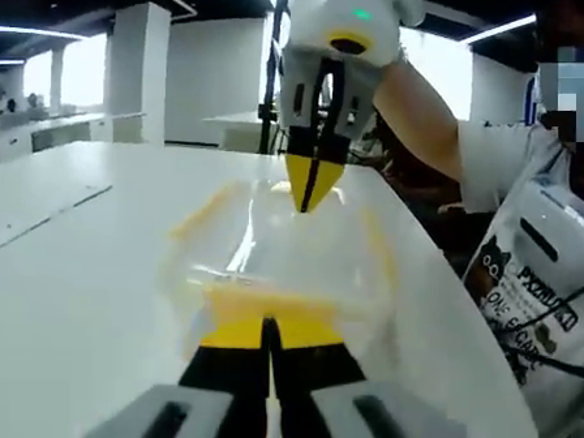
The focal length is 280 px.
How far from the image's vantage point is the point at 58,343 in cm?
13.1

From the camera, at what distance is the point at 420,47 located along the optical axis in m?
3.818

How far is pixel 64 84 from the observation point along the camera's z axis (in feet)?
11.986

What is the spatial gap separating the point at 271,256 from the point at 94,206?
298 mm

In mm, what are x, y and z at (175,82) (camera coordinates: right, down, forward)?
(-2118, -2476, 4268)

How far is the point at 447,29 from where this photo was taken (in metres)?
3.455

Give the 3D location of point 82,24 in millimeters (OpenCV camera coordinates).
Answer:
(-3732, -3442, 2901)

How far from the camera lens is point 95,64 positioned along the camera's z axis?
3.609 meters

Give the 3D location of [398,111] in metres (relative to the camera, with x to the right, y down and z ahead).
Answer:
(0.135, -0.129, 0.305)

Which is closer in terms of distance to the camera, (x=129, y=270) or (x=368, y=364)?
(x=368, y=364)

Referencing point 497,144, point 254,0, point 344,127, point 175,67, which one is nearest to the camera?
point 344,127

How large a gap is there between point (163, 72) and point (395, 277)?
477.5 cm

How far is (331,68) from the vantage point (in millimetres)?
186

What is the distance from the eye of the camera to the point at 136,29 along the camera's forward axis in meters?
2.969

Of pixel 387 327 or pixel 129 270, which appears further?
pixel 129 270

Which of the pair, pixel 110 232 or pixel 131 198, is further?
pixel 131 198

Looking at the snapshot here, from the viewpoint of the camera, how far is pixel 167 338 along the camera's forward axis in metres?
0.172

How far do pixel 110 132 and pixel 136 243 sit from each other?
3048mm

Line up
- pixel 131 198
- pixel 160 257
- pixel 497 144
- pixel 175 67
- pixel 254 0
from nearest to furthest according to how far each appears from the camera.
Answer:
1. pixel 160 257
2. pixel 497 144
3. pixel 131 198
4. pixel 254 0
5. pixel 175 67

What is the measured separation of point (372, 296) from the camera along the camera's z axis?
246mm

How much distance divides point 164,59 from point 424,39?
459.8 centimetres

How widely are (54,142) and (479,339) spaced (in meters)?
3.532

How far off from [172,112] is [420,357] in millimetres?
5276
